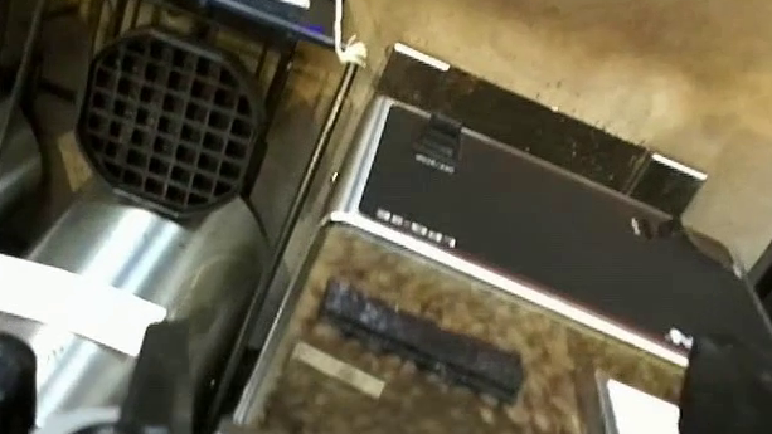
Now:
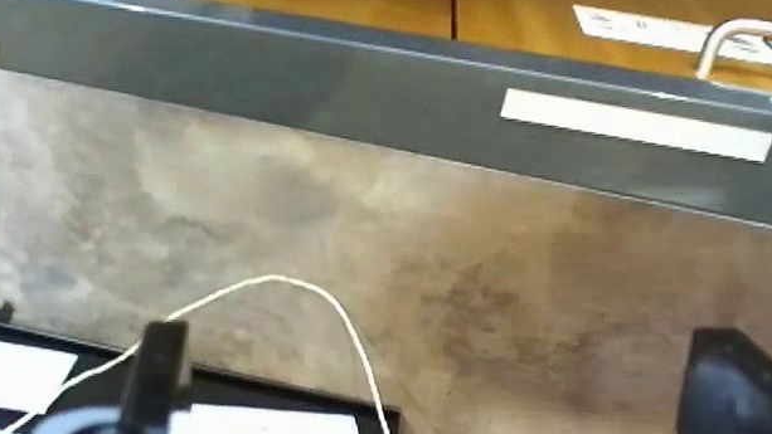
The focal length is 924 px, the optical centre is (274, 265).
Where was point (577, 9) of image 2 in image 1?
out of view
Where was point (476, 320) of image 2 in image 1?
out of view
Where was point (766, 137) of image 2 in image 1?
out of view
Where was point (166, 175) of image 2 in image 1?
out of view
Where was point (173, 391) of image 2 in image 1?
on the gripper
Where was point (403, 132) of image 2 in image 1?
out of view
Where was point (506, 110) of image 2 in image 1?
out of view
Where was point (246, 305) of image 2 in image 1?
out of view
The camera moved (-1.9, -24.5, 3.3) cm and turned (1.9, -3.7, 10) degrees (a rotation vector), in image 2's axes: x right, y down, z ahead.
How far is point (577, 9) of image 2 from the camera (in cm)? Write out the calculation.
In image 1: out of view, so can't triangulate
Estimated depth ~ 63.7 cm
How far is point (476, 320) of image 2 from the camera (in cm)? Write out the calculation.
In image 1: out of view, so can't triangulate
Estimated depth ~ 51.1 cm
